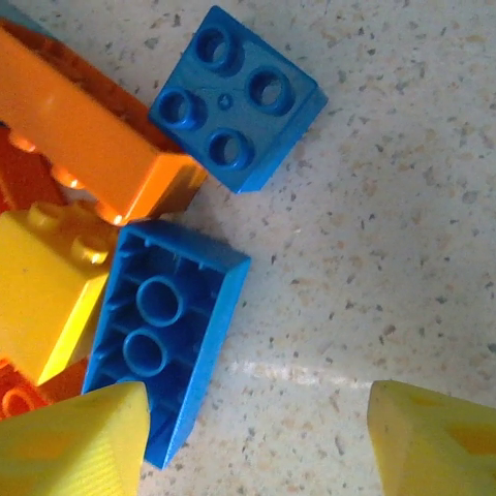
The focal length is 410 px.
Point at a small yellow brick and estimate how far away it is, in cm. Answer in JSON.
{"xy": [34, 295], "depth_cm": 10.8}
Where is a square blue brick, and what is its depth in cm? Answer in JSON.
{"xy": [235, 98], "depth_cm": 9.4}
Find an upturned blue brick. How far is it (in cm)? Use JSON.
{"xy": [168, 331], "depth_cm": 11.1}
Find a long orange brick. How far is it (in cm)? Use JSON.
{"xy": [65, 118], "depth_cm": 9.5}
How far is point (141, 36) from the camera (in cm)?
11.9
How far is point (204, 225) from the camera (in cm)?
12.3
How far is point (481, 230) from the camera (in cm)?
10.1
